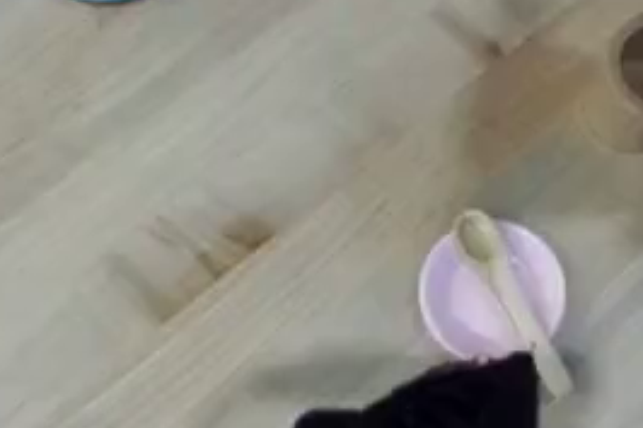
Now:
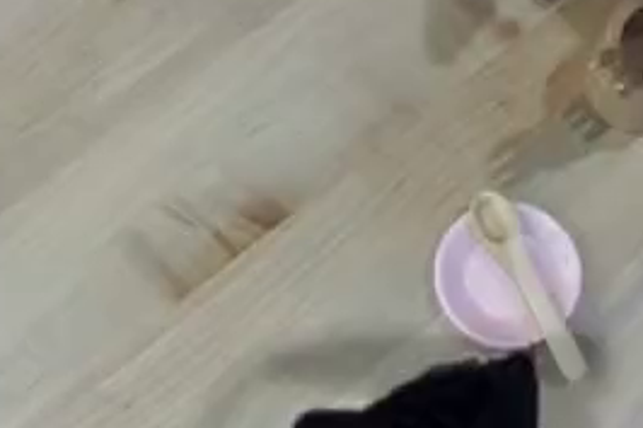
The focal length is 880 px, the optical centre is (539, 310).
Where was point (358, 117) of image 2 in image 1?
[343, 137]
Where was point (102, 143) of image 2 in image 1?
[85, 166]
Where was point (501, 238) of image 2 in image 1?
[486, 256]
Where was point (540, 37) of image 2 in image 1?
[524, 57]
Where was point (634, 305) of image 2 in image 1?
[619, 322]
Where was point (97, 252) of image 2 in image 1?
[81, 275]
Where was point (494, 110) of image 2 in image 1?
[477, 129]
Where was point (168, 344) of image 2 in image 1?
[152, 366]
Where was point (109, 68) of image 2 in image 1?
[92, 91]
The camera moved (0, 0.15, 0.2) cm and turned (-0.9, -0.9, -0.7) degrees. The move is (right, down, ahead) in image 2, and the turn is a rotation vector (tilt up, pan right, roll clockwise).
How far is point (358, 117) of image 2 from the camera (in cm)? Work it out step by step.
Match in image 1: (343, 137)
Lens distortion: small
With the camera's turn undone = (343, 137) rotated by (0.9, 0.9, 0.7) degrees = (359, 121)
Shift in y = 121 - 117 = 4 px, too small to triangulate
Depth by eye ~ 47.8 cm
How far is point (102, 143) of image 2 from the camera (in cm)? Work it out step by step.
Match in image 1: (85, 166)
Lens distortion: small
With the camera's turn undone = (85, 166) rotated by (0.9, 0.9, 0.7) degrees = (103, 148)
Shift in y = 148 - 143 = 5 px, too small to triangulate
Depth by eye ~ 45.8 cm
